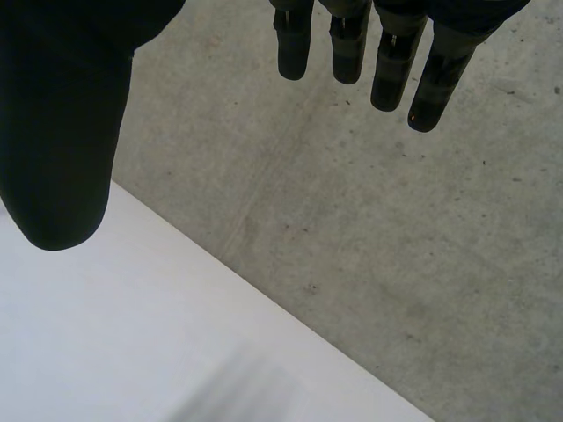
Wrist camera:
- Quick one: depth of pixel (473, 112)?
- 60.2 cm
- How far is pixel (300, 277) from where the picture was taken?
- 72.3 cm
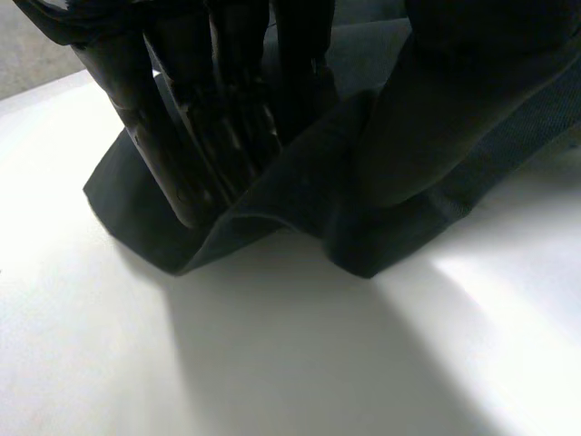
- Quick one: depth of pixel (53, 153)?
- 31.8 cm
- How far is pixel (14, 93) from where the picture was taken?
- 61.2 cm
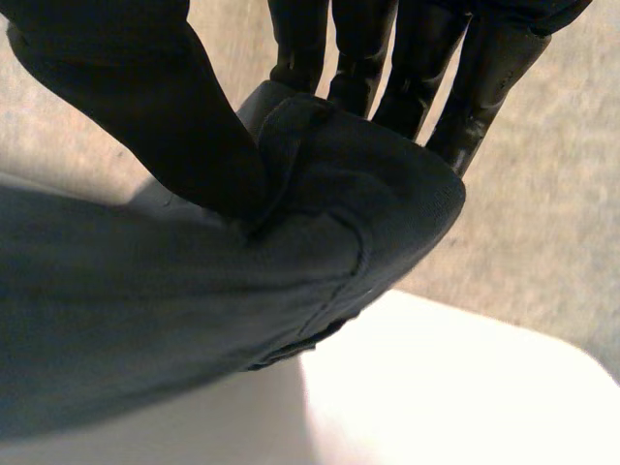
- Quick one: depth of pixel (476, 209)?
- 59.2 cm
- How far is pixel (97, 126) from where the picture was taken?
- 72.4 cm
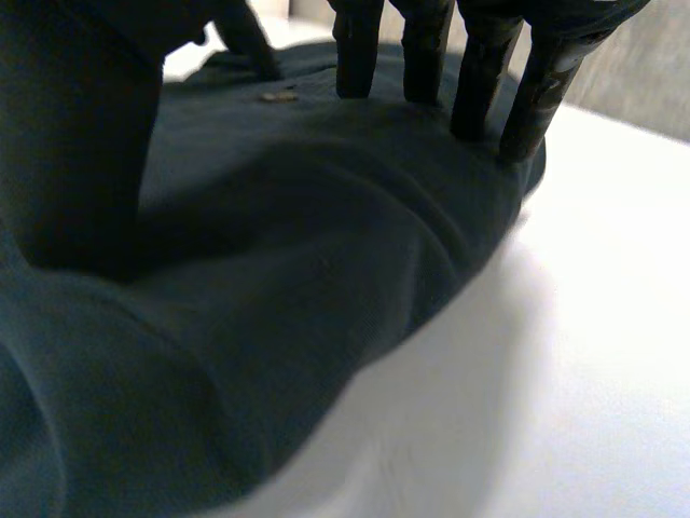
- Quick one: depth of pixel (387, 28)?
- 74.5 cm
